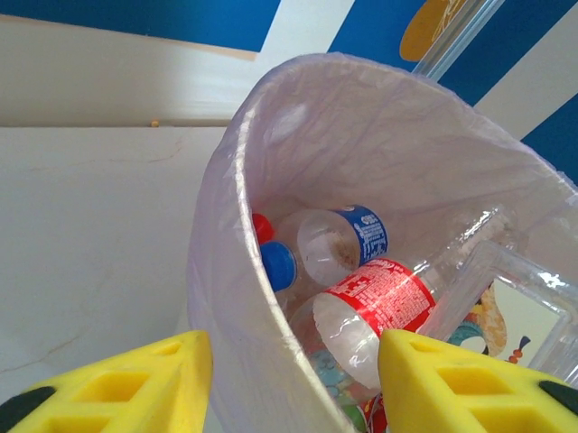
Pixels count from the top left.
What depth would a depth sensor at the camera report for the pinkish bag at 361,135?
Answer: I'd say 27.0 centimetres.
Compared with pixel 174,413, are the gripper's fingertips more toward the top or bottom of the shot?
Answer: The gripper's fingertips are nearer the top of the shot than pixel 174,413.
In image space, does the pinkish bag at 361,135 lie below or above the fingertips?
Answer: The pinkish bag at 361,135 appears above the fingertips in the picture.
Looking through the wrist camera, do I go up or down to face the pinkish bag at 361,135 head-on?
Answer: Camera frame says up.
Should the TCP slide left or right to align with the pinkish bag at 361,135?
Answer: The answer is right.
